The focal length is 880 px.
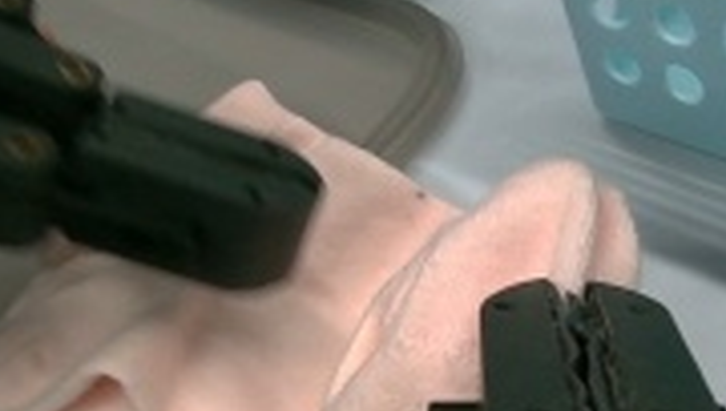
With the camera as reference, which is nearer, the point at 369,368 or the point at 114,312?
the point at 369,368

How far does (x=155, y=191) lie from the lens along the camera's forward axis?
15.2cm

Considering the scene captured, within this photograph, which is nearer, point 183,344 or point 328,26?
point 183,344

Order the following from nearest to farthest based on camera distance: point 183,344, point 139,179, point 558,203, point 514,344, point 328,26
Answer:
point 514,344
point 558,203
point 139,179
point 183,344
point 328,26

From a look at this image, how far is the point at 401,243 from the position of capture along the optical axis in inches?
7.48

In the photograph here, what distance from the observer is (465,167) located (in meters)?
0.212

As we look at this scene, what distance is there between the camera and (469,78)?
0.233 meters

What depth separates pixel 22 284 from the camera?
0.244 m

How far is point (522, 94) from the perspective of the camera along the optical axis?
8.72 inches

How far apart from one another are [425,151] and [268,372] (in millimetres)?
73

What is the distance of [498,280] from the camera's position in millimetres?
115

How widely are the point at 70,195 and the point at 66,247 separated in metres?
0.068

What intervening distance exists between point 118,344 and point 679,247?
0.368ft

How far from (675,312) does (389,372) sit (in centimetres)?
7.5

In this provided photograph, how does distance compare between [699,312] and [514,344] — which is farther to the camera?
[699,312]

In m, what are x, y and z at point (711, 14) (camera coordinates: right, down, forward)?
(0.062, -0.034, 0.152)

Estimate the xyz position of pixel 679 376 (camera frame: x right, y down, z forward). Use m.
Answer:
(0.030, 0.016, 0.078)

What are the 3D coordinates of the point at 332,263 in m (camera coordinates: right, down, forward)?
(-0.006, 0.013, 0.188)

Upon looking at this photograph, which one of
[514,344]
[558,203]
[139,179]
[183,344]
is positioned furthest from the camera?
[183,344]

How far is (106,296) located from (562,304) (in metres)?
0.117

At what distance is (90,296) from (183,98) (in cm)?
9.6

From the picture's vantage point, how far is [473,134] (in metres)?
0.219

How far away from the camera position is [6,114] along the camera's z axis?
0.551ft
